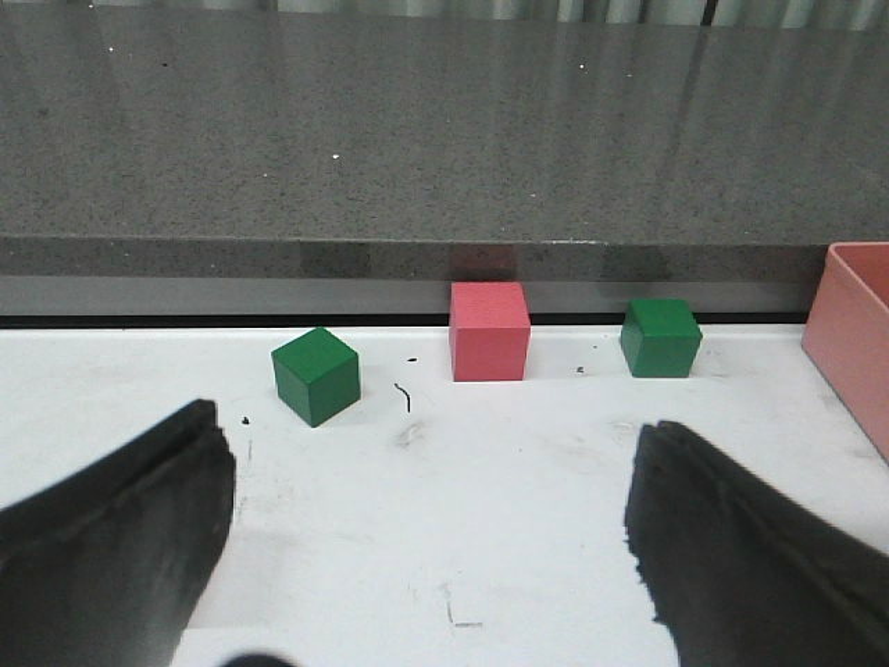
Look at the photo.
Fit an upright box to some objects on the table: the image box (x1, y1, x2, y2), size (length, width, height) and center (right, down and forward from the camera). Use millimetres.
1. green cube: [271, 328, 360, 428], [51, 50, 50], [-100, 38, 534] mm
2. red block: [450, 282, 531, 381], [61, 55, 61], [36, 2, 574] mm

